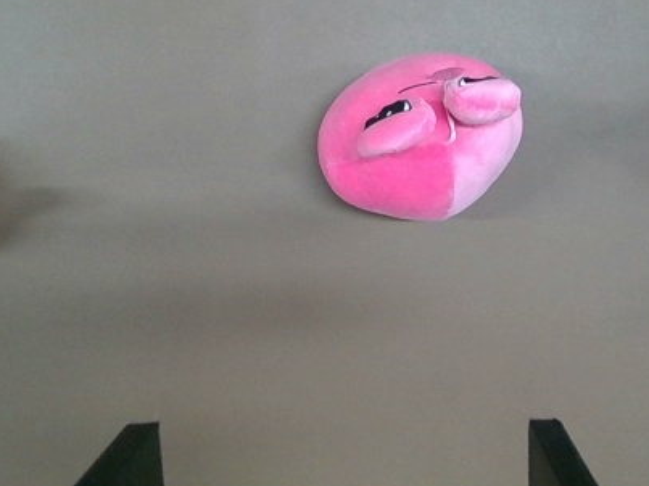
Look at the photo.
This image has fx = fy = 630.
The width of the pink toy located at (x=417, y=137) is 18 cm.
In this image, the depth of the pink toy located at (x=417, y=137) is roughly 47 cm.
